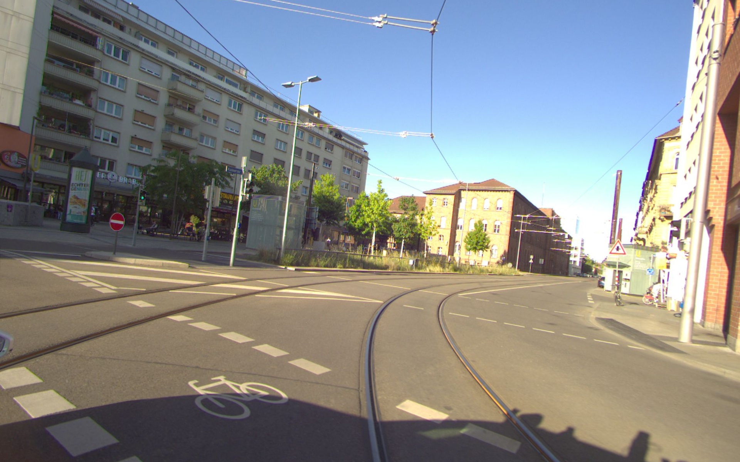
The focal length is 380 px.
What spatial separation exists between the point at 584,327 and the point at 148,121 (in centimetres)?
4560

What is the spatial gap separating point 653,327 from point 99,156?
45610mm

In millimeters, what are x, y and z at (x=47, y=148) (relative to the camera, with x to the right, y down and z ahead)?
(-30386, -8422, 35675)

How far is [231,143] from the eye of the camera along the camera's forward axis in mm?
50183

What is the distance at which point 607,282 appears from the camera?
139 feet

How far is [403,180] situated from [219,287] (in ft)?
40.7

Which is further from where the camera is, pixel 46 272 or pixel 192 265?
pixel 192 265

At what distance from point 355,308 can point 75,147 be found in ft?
126

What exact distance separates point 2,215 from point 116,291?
74.1 feet

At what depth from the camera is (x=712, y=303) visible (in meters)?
13.1

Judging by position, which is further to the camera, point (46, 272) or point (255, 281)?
point (255, 281)

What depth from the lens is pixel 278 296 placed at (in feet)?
32.6

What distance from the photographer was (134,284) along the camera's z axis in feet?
29.6

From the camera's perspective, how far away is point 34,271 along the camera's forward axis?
912 cm

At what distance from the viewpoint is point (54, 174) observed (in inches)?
1351

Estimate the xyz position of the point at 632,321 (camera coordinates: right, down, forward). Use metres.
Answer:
(9.30, 2.75, 13.58)

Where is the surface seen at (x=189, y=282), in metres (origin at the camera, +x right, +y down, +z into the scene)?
(-4.97, 1.09, 10.39)

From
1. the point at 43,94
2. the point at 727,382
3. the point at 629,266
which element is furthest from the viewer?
the point at 43,94

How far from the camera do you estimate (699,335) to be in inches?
457

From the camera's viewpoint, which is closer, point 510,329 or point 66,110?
point 510,329

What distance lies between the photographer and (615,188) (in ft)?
140

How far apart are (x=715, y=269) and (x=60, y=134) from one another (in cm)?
4651

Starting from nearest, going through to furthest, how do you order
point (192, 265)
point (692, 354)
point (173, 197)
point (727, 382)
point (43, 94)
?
point (727, 382) < point (692, 354) < point (192, 265) < point (173, 197) < point (43, 94)
